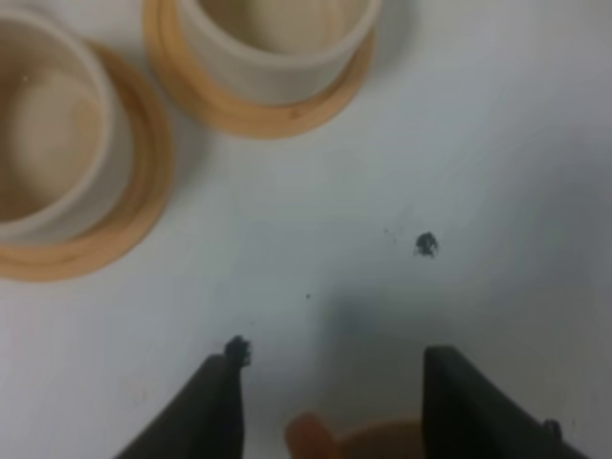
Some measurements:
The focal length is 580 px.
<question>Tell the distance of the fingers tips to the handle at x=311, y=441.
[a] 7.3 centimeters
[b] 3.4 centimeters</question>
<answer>[a]</answer>
